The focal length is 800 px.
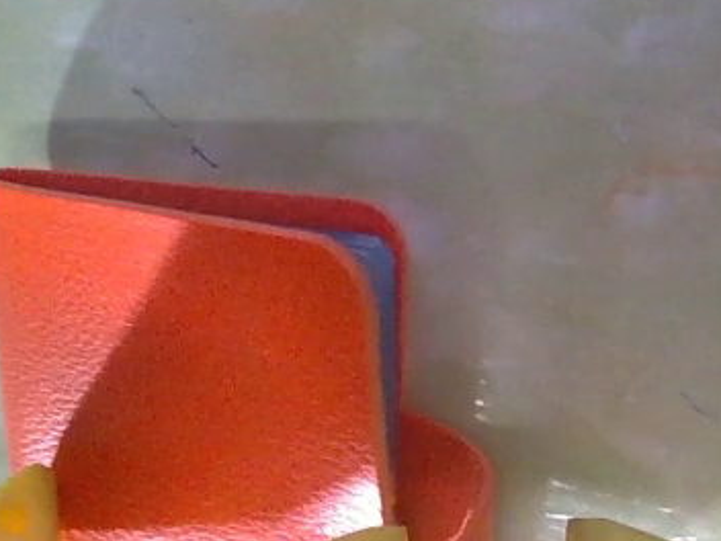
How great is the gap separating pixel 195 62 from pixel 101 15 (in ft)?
0.06

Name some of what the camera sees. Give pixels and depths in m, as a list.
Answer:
- holder (191, 371): 0.115 m

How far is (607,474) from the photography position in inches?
4.18

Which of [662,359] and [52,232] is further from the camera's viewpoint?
[52,232]

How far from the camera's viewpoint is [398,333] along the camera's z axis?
0.359ft

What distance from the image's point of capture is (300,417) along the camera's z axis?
10.7 cm

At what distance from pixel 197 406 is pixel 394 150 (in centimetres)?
4.5

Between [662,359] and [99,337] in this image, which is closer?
[662,359]

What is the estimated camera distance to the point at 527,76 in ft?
0.32

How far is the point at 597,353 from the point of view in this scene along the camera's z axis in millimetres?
103

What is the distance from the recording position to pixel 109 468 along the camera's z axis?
12.7 centimetres

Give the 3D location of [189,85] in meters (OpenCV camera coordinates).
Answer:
(-0.025, -0.028, 0.122)

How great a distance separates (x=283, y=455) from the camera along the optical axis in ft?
0.36

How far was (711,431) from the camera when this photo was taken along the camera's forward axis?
9.8cm

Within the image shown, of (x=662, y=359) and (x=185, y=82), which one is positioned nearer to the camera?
(x=662, y=359)

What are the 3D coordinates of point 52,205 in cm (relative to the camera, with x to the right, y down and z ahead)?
(-4.3, -0.9, 12.0)

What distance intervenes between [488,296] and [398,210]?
0.057ft

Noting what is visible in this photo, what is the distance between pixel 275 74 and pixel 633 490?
7.6 centimetres
